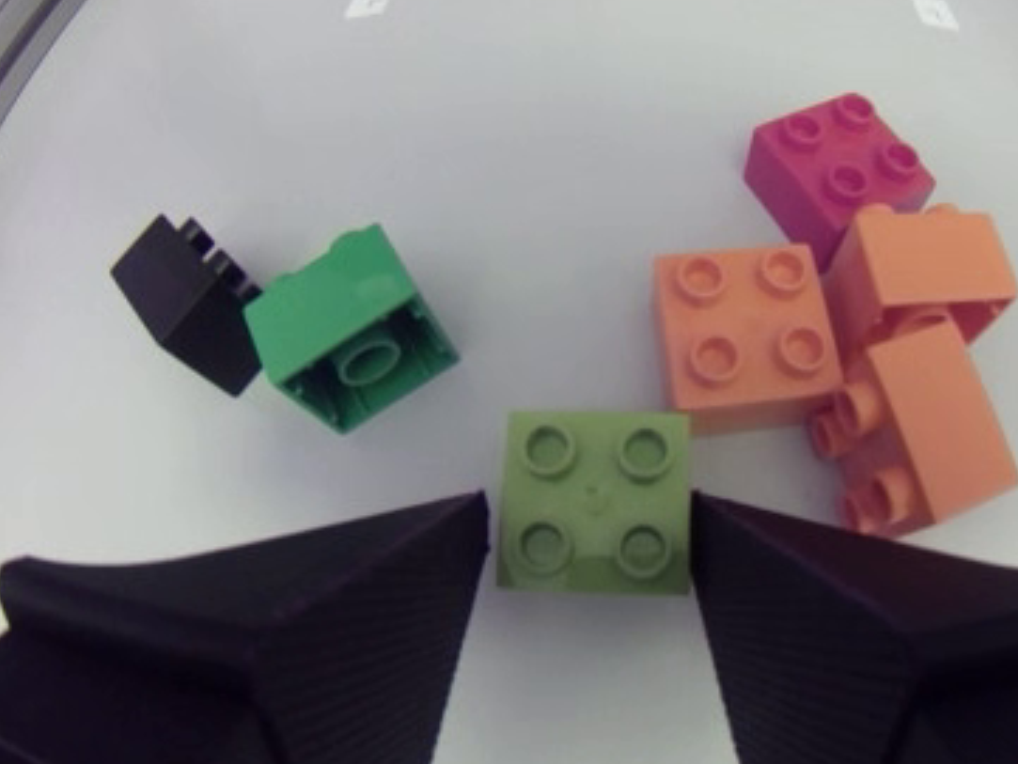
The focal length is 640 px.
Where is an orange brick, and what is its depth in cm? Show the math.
Position in the image: (737, 300)
Edge pixels: (664, 348), (828, 325)
Apparent size = sqrt((828 - 664)^2 + (348 - 325)^2) = 166 px
Actual size: about 3.0 cm
Depth = focal length * actual size / apparent size = 640 * 3.0 / 166 = 11.6 cm
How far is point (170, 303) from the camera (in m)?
0.110
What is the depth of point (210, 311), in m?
0.115
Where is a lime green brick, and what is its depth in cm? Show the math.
Position in the image: (599, 460)
Edge pixels: (500, 503), (689, 503)
Apparent size = 689 - 500 = 189 px
Actual size: about 3.9 cm
Depth = focal length * actual size / apparent size = 640 * 3.9 / 189 = 13.2 cm
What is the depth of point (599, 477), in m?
0.128
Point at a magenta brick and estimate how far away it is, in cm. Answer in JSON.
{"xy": [830, 162], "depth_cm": 13.0}
